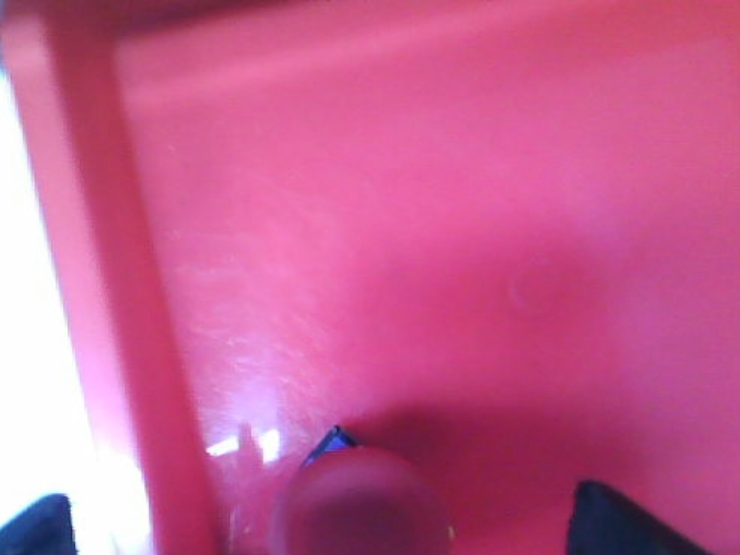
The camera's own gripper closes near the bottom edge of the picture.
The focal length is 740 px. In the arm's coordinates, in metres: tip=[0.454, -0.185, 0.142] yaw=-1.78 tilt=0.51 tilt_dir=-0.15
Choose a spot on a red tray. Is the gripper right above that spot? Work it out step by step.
Red tray: at (486, 236)
Spot straight below the gripper: (344, 525)
Error right in the image: about 0.045 m
Error up in the image: about 0.081 m
Image right, in the arm's axes = (cos(yaw), sin(yaw)) = (cos(-1.78), sin(-1.78)) = (-0.208, -0.978)
Image up, in the arm's axes = (-sin(yaw), cos(yaw)) = (0.978, -0.208)
Move = error right * image right + error up * image up = 0.045 * (-0.208, -0.978) + 0.081 * (0.978, -0.208) = (0.070, -0.061) m
New position = tip + move = (0.454, -0.185) + (0.070, -0.061) = (0.524, -0.246) m
Length of the move = sqrt(0.070^2 + (-0.061)^2) = 0.093 m
Lined up (within 0.02 m)? 0.093 >= 0.02, so no
